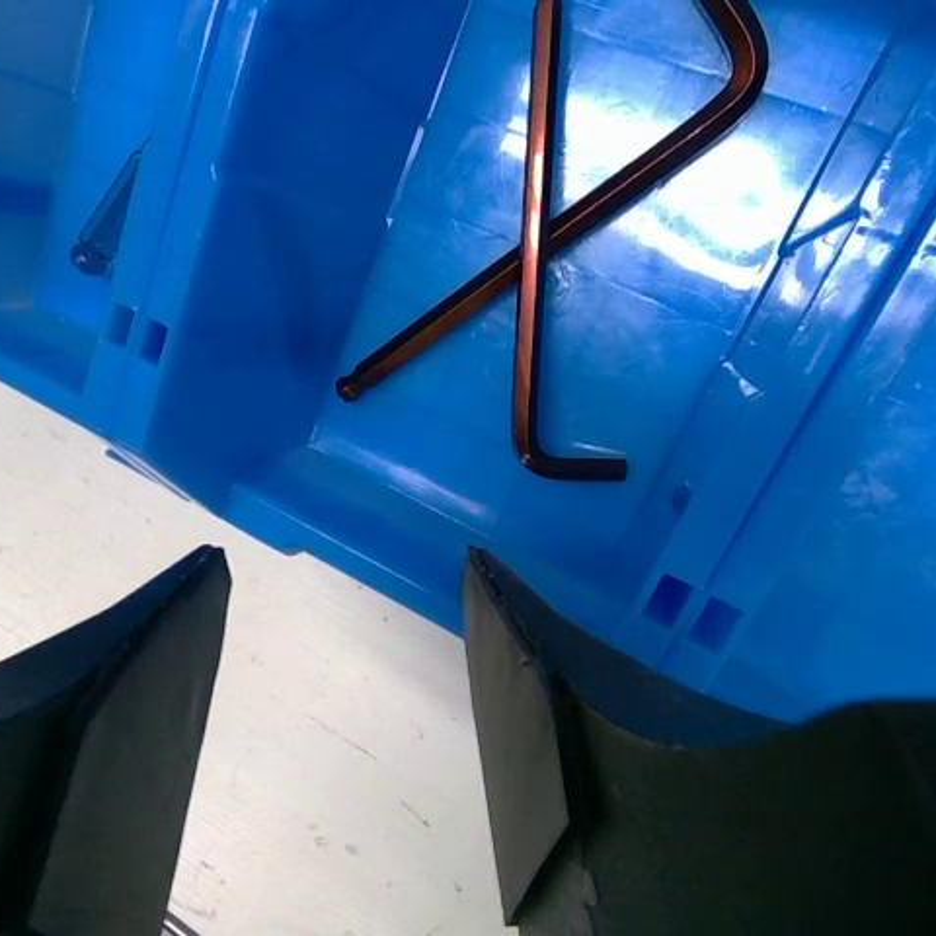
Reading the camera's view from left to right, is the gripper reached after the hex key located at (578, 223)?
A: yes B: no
B
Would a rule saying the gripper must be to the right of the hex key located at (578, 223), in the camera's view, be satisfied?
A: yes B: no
B
